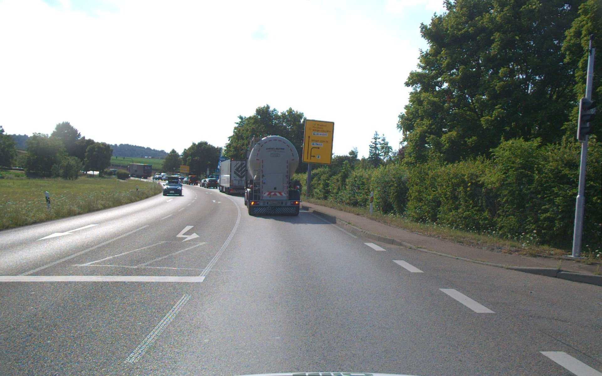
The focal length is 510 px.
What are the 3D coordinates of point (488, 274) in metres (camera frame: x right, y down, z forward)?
(3.43, 1.59, 9.49)

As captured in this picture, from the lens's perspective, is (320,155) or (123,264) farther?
(320,155)

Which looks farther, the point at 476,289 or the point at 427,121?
the point at 427,121

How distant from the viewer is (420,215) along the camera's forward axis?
18.7 meters

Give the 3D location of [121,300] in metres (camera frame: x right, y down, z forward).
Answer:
(-2.41, 1.45, 6.62)

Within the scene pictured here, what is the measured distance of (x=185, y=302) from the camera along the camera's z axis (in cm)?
665

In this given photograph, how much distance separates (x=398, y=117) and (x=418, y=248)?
591 inches

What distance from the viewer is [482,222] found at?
14.4m

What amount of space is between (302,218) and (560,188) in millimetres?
13167

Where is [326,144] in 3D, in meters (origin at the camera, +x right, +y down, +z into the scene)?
(1.80, -3.31, 43.30)

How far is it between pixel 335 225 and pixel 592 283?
11.4 m

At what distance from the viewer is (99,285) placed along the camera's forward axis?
25.0 ft

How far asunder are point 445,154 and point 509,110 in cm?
364

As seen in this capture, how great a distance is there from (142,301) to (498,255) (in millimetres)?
8067

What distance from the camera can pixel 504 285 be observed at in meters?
8.34

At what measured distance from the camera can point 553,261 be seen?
414 inches

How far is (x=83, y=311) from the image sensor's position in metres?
6.07

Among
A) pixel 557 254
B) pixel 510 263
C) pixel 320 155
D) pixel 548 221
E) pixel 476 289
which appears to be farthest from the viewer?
pixel 320 155

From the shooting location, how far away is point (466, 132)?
21023 mm

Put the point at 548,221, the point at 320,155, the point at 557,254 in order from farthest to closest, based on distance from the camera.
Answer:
the point at 320,155, the point at 548,221, the point at 557,254

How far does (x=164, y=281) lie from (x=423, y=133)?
16.7 m

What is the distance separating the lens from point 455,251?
470 inches

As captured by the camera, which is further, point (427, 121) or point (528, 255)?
point (427, 121)
